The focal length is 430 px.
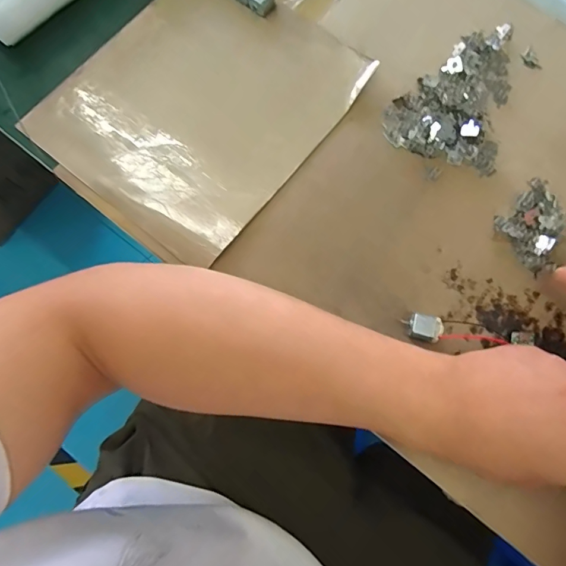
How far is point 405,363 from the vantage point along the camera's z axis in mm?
268

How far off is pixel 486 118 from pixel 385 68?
100 mm

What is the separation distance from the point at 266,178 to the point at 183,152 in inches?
2.92

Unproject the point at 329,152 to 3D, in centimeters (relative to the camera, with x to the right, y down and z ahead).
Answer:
(4.0, -11.2, 35.8)

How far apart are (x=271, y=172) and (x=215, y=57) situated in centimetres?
12.1

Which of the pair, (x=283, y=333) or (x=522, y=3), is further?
(x=522, y=3)

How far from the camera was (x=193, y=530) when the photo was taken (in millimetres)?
331

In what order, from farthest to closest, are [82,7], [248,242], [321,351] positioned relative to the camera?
[82,7], [248,242], [321,351]

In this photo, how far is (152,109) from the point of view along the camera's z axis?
368 millimetres

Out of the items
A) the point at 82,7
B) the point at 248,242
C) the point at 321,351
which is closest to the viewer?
the point at 321,351

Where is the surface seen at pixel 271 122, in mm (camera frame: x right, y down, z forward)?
(-10, -140, 364)

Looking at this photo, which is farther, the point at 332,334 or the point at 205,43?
the point at 205,43

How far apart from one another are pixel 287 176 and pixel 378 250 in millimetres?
98

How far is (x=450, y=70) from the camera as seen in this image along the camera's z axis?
359 millimetres

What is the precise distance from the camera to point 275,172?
0.354m

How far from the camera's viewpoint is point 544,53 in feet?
1.197

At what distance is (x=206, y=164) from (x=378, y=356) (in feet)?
0.697

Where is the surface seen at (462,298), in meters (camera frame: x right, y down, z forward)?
(0.145, 0.013, 0.332)

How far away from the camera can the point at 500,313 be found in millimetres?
329

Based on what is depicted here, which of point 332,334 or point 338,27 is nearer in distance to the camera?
point 332,334

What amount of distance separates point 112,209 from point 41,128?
95 mm

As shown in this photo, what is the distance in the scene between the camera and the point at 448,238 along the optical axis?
34.1 cm

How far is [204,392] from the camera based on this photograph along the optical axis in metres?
0.296
